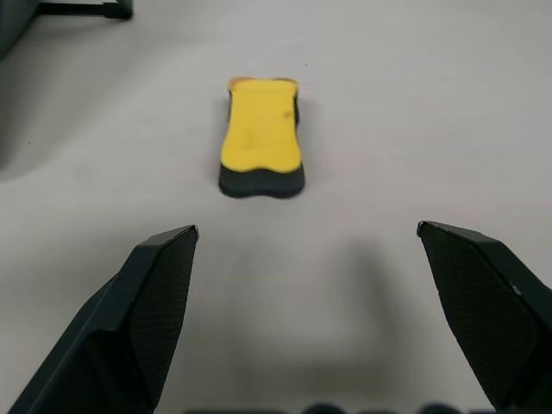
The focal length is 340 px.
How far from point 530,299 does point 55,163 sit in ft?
0.617

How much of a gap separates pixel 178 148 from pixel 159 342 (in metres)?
0.120

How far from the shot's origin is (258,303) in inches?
4.79

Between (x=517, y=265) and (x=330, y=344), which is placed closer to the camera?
(x=517, y=265)

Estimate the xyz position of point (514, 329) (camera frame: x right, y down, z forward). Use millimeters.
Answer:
(46, 23, 64)

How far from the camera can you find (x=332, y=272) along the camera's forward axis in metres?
0.132

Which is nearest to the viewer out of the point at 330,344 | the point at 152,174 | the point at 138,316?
the point at 138,316

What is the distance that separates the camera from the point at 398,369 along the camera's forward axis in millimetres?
110

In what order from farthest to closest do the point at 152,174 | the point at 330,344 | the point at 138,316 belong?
1. the point at 152,174
2. the point at 330,344
3. the point at 138,316

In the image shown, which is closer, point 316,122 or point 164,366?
point 164,366

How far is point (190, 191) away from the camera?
156mm

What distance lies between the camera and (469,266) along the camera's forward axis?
7.7 cm

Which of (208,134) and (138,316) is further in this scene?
(208,134)

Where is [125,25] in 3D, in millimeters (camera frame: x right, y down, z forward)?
(-107, -133, 247)

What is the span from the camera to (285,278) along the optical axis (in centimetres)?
12.9

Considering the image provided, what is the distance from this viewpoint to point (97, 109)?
0.190 metres

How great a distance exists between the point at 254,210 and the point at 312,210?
0.085 feet

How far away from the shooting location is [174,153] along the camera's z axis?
17.2cm

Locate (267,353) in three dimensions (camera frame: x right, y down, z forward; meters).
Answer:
(-0.001, 0.049, 0.113)

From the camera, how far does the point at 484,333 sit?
72 millimetres

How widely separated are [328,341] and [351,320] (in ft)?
0.038

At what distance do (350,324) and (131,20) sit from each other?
0.852 feet

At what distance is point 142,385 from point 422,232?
8.5 cm
